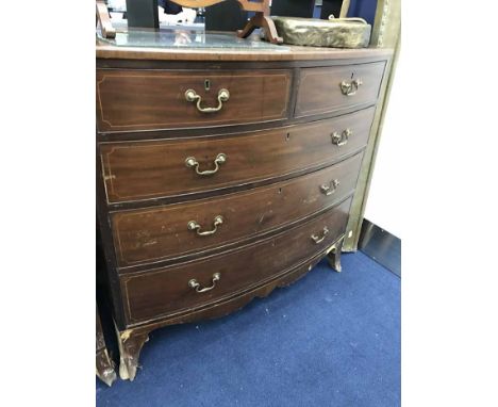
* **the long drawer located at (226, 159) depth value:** 159 cm
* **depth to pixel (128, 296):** 168 cm
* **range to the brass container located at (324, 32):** 181 cm
